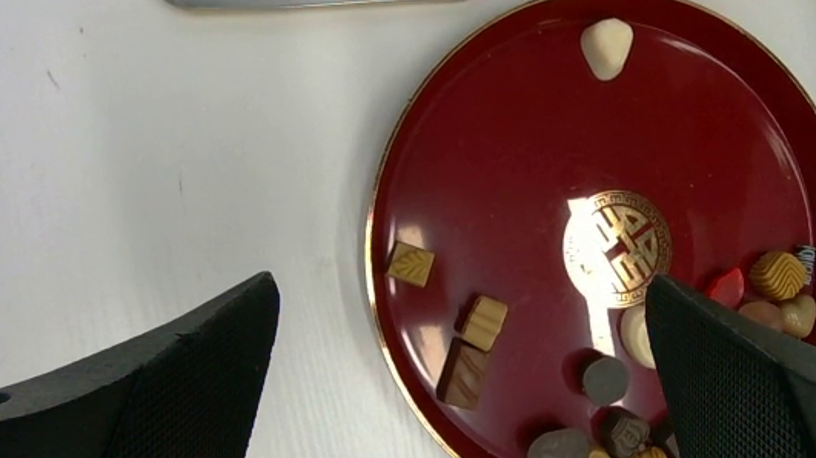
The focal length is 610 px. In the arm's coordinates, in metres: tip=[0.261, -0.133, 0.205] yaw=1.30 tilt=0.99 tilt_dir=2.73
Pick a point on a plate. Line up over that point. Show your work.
Plate: pixel (693, 163)
Going straight down, the gripper lands at: (394, 282)
Gap right in the picture ≈ 0.185 m
Gap up in the picture ≈ 0.072 m
Picture right, in the arm's axes = (cos(yaw), sin(yaw)) = (cos(1.30), sin(1.30)) = (0.267, 0.964)
Picture up, in the arm's axes = (-sin(yaw), cos(yaw)) = (-0.964, 0.267)
Move = gap right · picture right + gap up · picture up = 0.185 · (0.267, 0.964) + 0.072 · (-0.964, 0.267) = (-0.020, 0.198) m
New position = tip + move = (0.261, -0.133) + (-0.020, 0.198) = (0.241, 0.065) m
Distance to move = √((-0.020)² + 0.198²) = 0.199 m
Lined up already (within 0.02 m)? 0.199 ≥ 0.02, so no
